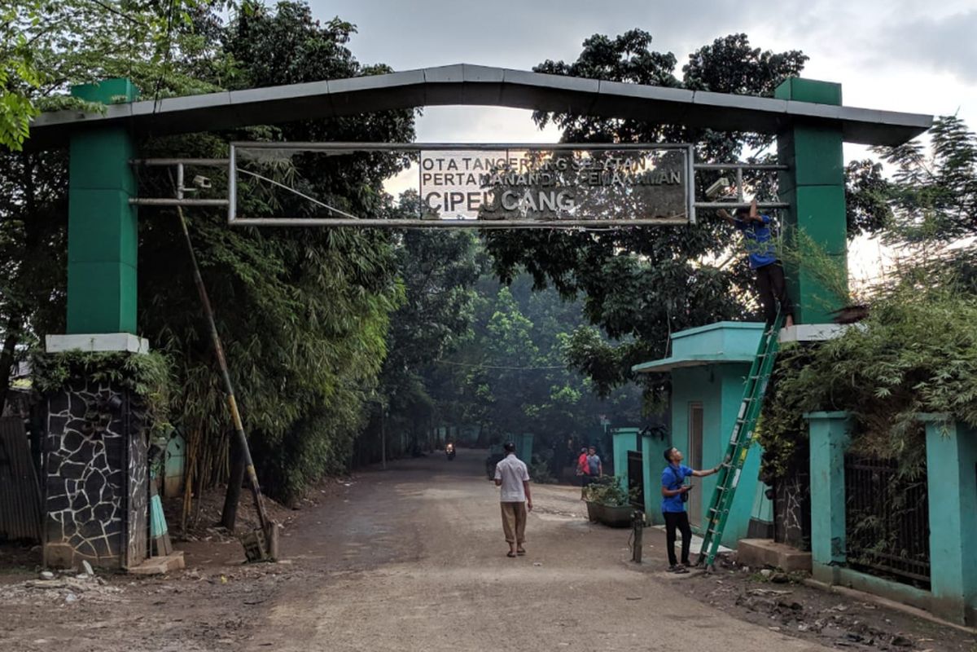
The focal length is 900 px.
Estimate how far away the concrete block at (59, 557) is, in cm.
1078.1
